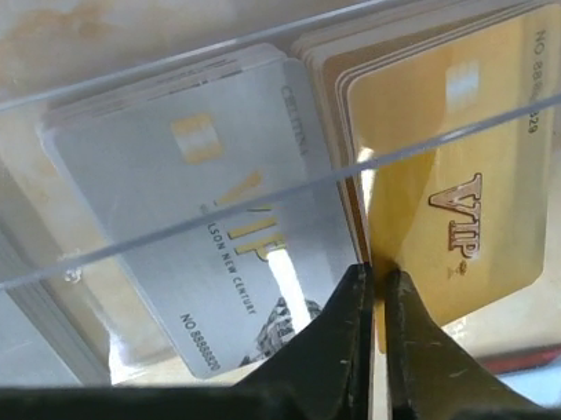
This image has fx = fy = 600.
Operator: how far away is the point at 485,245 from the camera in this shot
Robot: 15.1 cm
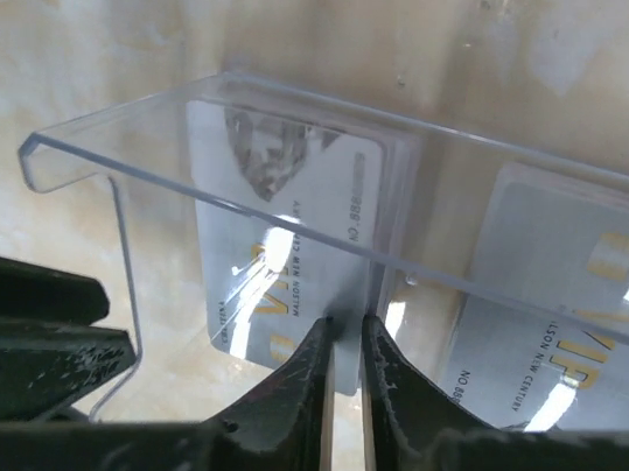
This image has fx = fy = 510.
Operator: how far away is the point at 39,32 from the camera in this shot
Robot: 16.7 cm
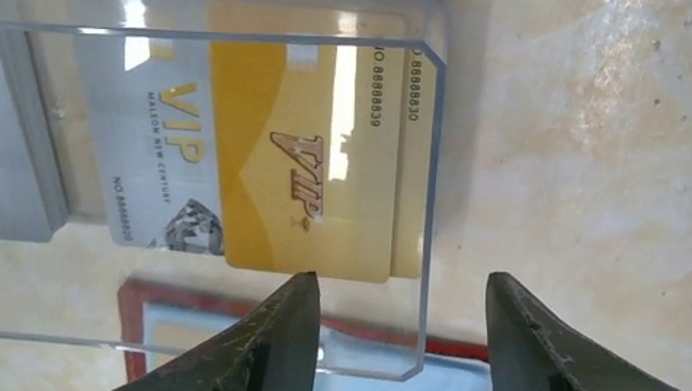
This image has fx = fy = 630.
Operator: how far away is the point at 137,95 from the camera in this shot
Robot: 20.0 cm
